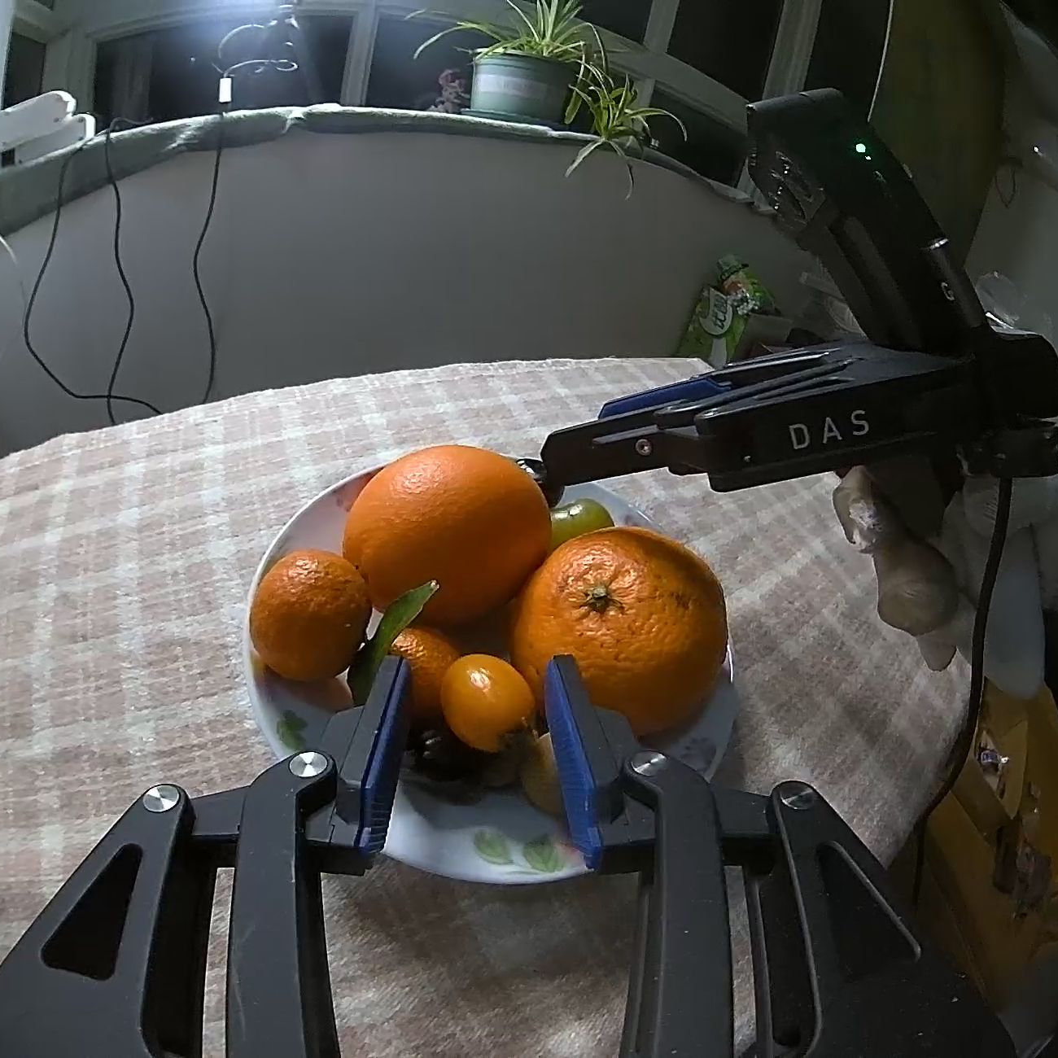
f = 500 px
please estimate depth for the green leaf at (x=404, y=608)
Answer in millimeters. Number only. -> 142
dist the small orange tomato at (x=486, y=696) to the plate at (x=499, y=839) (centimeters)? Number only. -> 4.4
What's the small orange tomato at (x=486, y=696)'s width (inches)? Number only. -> 0.9
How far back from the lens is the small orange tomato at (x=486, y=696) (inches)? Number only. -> 4.9
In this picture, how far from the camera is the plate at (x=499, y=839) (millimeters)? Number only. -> 123
